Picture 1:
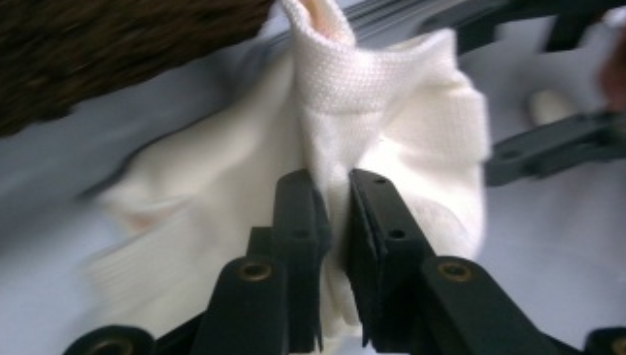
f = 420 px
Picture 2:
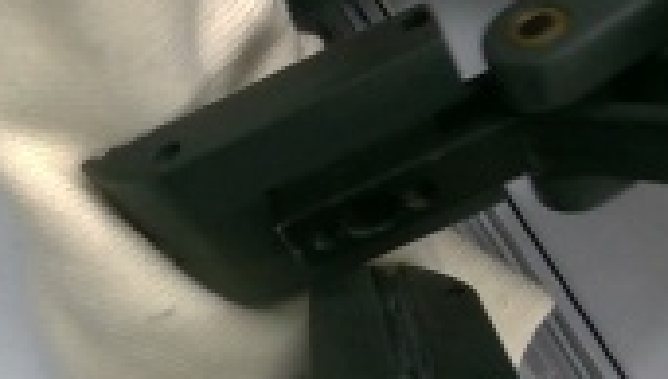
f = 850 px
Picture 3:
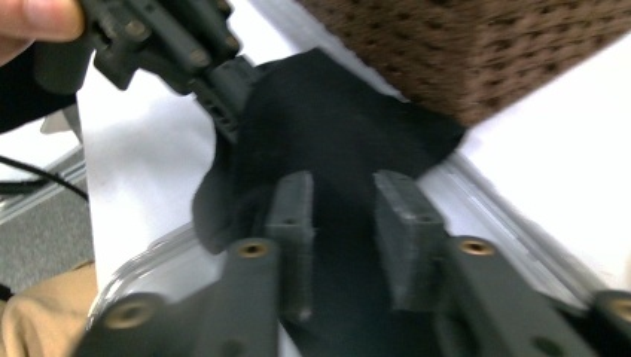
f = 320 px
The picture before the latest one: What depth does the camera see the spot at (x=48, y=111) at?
0.076 m
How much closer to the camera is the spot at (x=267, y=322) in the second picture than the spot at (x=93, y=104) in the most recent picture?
0.177 m
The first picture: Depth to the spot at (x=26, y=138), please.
0.111 m
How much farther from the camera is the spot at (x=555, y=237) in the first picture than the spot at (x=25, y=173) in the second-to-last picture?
0.124 m
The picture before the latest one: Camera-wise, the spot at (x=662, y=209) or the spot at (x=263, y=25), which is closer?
the spot at (x=263, y=25)
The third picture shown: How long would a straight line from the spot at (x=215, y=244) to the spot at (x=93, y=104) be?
0.195 m
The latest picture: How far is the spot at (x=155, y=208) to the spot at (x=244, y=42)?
0.161 m
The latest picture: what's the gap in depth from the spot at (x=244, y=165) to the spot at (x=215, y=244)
0.024 m
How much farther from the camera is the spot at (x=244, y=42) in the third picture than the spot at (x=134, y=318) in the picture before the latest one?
0.194 m
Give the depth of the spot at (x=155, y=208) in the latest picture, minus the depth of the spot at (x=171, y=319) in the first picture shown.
0.089 m
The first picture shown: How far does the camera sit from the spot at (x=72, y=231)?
0.109 m
